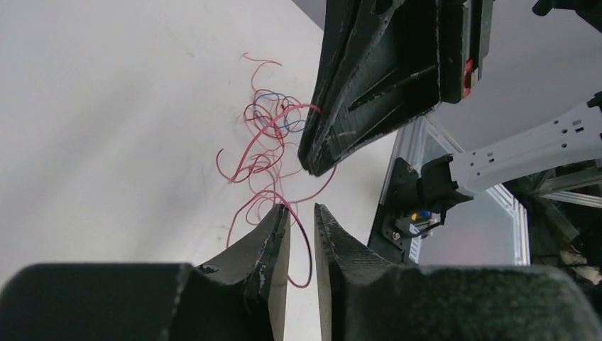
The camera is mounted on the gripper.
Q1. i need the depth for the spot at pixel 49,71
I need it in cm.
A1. 34.7 cm

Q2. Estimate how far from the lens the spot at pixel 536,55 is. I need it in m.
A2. 0.636 m

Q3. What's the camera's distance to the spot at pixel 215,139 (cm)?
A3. 43.9 cm

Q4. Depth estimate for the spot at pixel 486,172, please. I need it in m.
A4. 0.457 m

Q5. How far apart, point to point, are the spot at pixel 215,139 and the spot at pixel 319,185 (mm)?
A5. 186 mm

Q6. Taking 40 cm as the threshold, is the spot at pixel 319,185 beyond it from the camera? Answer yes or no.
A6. Yes

